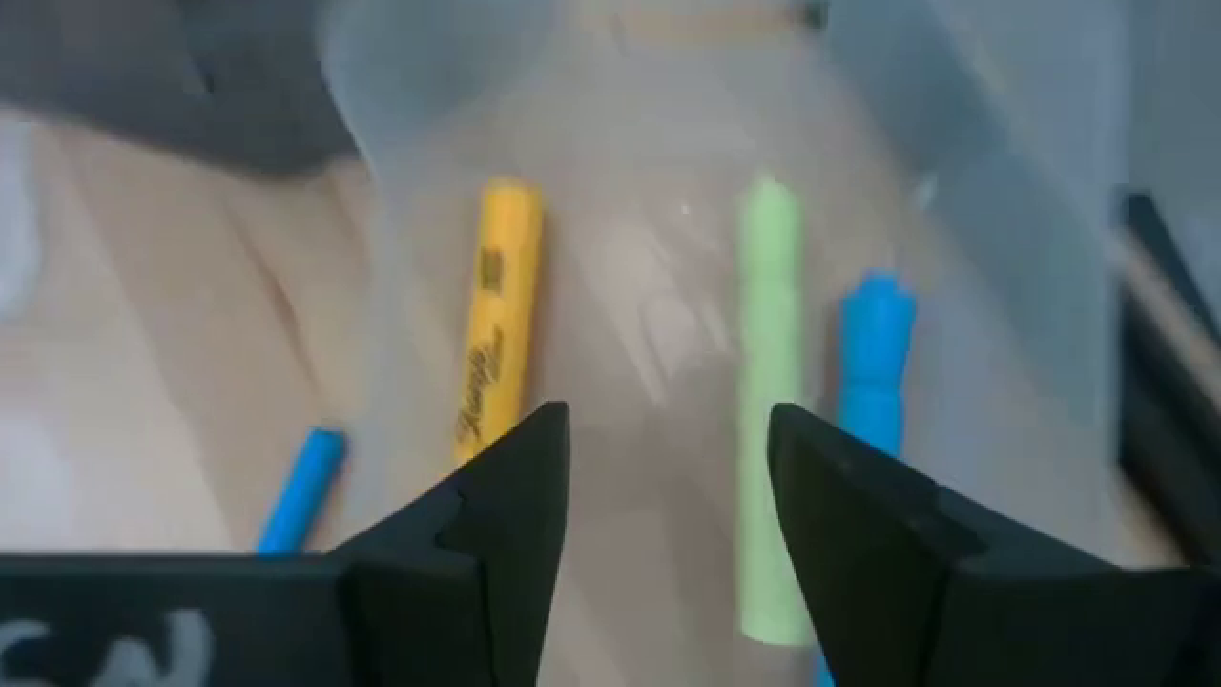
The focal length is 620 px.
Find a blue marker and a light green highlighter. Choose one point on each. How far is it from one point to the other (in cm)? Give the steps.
Blue marker: pixel (880, 306), depth ~ 16.1 cm
Light green highlighter: pixel (773, 617), depth ~ 15.7 cm
Offset across the image ~ 8.5 cm
Depth offset = 16.1 - 15.7 = 0.4 cm
Distance = sqrt(offset across the image**2 + depth offset**2) = sqrt(8.5**2 + 0.4**2) = 8.5 cm
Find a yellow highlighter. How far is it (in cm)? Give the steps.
Location: (510, 222)
Opposite edges: (470, 320), (530, 327)
Size in pixels = sqrt((530 - 470)**2 + (327 - 320)**2) = 60 px
Actual size ~ 1.7 cm
Distance from the camera = focal length * actual size / size in pixels = 620 * 1.7 / 60 = 17.6 cm
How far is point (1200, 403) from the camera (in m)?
0.149
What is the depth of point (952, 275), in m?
0.174
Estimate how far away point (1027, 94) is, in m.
0.151
